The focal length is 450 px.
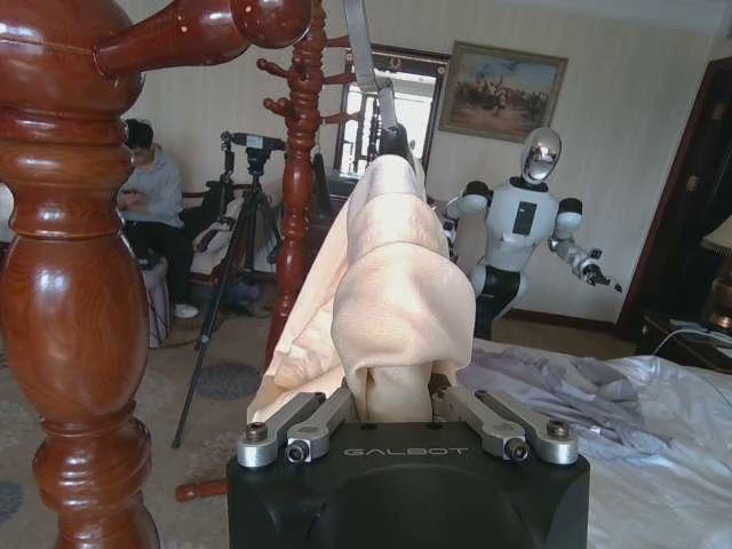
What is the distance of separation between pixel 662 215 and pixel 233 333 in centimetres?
322.9

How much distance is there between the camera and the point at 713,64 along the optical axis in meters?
3.052

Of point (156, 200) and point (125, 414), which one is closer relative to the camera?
point (125, 414)

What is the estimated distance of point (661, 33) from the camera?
307.4cm

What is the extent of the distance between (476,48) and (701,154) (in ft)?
5.839

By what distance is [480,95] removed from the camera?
127.10 inches

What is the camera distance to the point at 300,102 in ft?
3.585

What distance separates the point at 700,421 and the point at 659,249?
2.455 meters

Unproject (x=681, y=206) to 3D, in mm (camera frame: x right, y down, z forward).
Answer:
(2316, -551, 3312)

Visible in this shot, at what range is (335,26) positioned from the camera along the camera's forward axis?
10.174 ft

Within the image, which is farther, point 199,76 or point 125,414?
point 199,76

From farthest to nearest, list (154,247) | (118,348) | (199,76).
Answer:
1. (199,76)
2. (154,247)
3. (118,348)

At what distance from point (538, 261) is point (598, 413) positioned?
248.6cm

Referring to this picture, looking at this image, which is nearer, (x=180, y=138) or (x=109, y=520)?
(x=109, y=520)

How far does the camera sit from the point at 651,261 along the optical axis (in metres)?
3.468

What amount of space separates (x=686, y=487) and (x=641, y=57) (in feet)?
10.166

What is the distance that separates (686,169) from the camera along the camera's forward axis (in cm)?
324.8

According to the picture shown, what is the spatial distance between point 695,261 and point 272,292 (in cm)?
316.7

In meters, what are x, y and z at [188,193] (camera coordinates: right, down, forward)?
(-1.354, -0.652, 3.364)

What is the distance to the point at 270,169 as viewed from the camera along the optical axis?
337.5 cm

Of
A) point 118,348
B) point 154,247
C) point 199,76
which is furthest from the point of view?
point 199,76

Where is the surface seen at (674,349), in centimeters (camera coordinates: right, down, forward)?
(150.9, 34.0, 220.7)

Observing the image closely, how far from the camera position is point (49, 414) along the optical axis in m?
0.278
